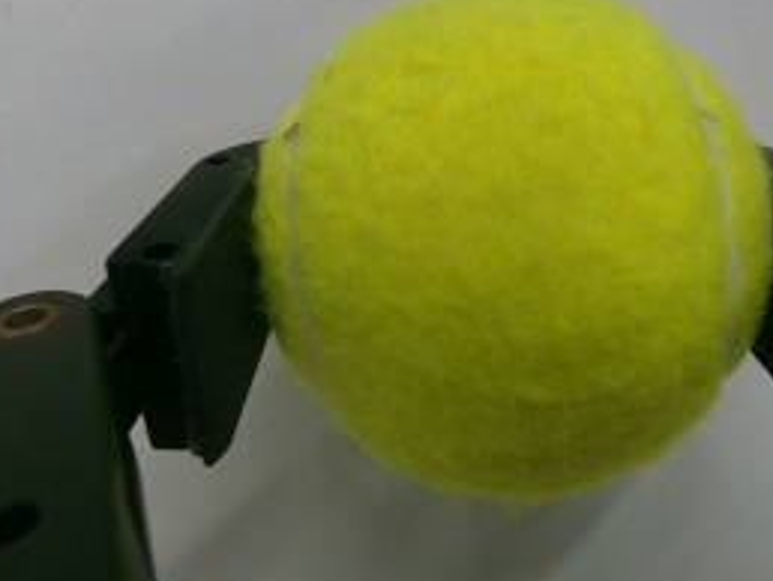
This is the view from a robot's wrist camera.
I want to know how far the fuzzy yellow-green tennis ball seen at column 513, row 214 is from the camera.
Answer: 7.1 centimetres
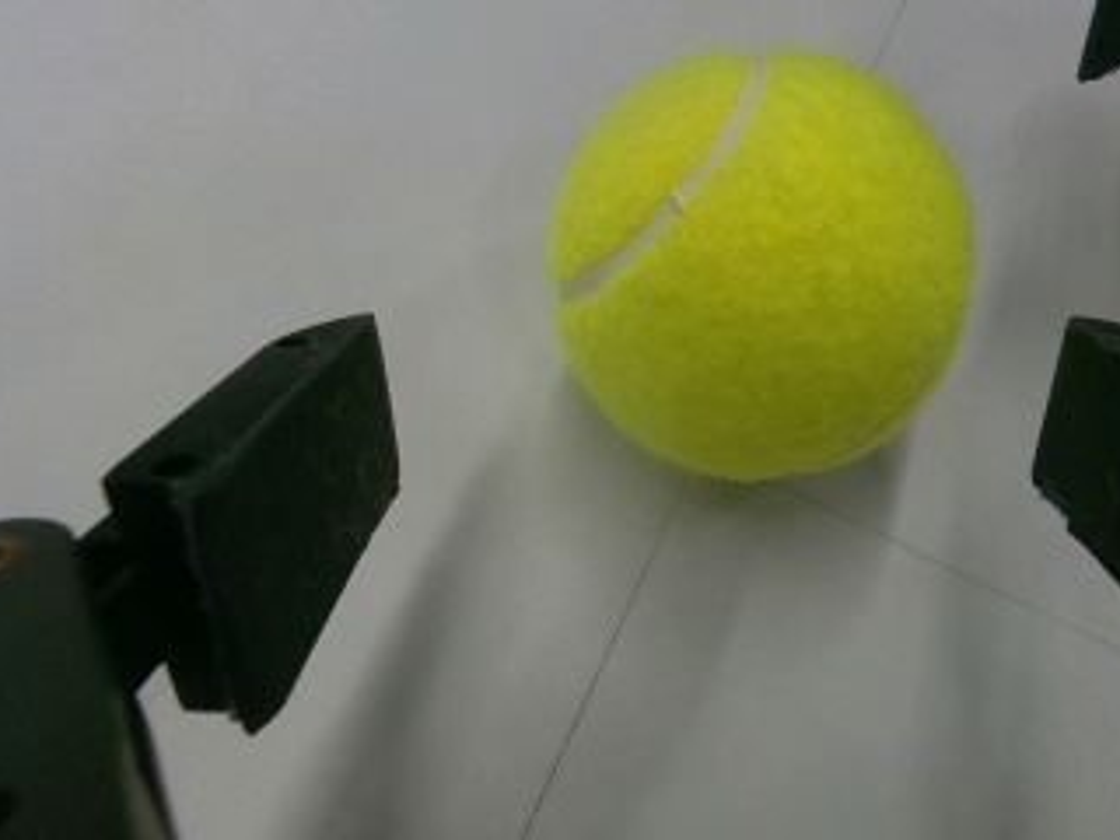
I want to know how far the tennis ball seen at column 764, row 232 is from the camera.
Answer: 9.4 centimetres
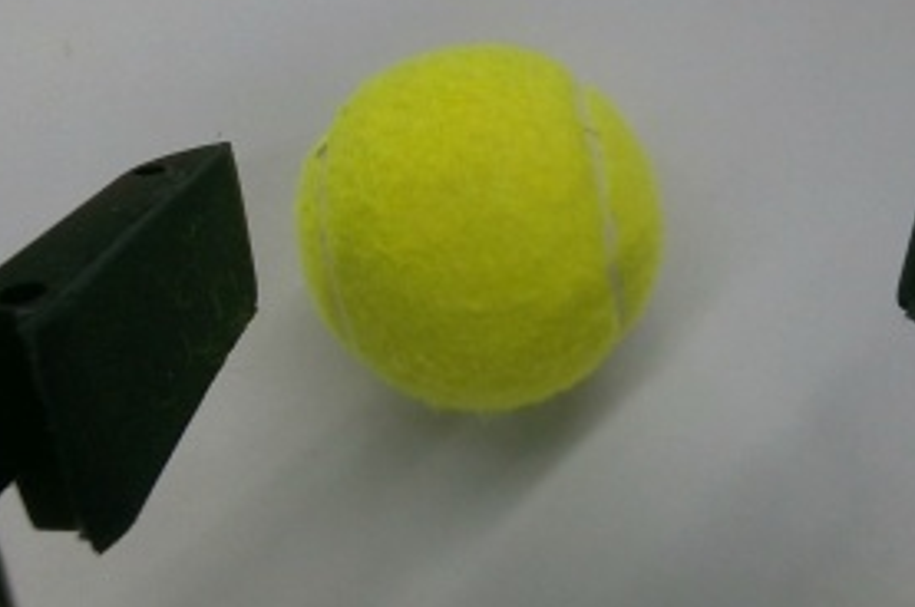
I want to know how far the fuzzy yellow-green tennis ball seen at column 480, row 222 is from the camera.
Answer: 10.1 centimetres
